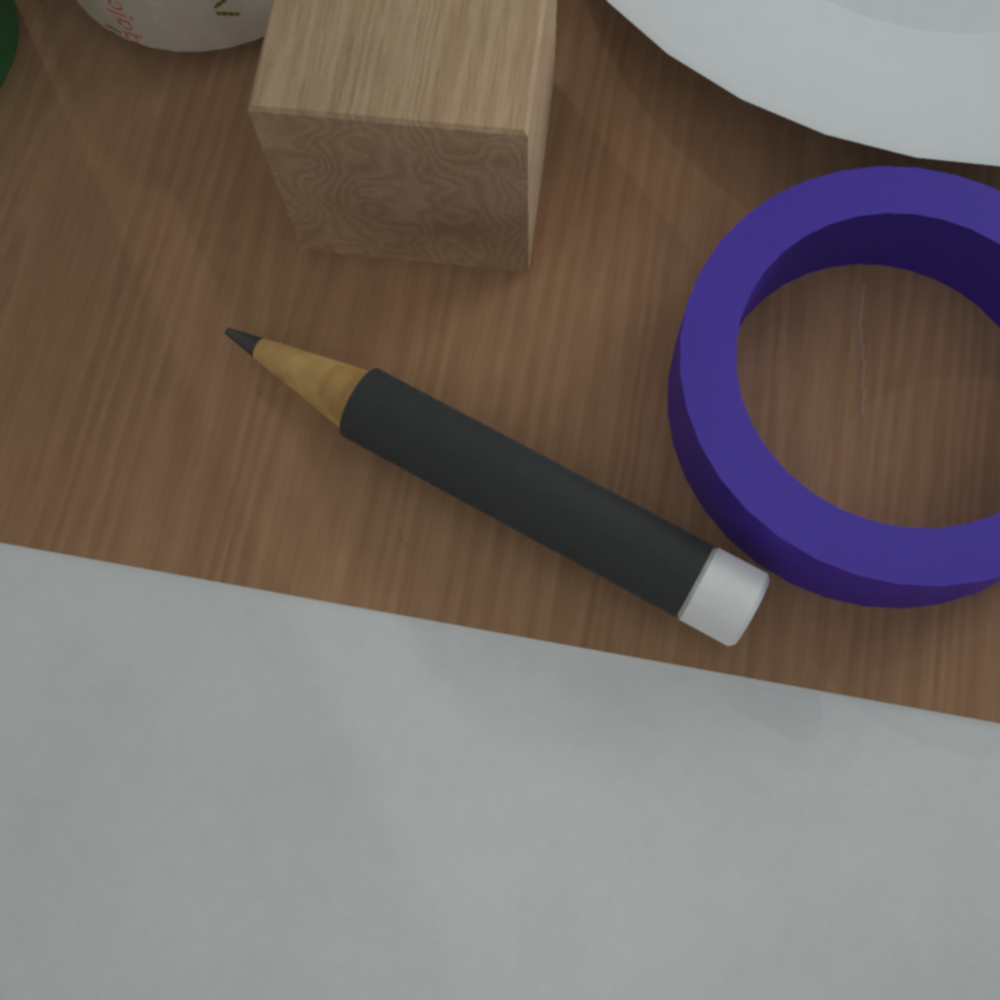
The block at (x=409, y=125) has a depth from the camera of two hundred twenty-four millimetres.
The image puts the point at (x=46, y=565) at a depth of two hundred sixty millimetres.
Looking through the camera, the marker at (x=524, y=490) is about two hundred forty-three millimetres away.
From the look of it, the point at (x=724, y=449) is two hundred thirty-eight millimetres from the camera.
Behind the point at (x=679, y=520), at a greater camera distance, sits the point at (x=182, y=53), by forty-two millimetres.
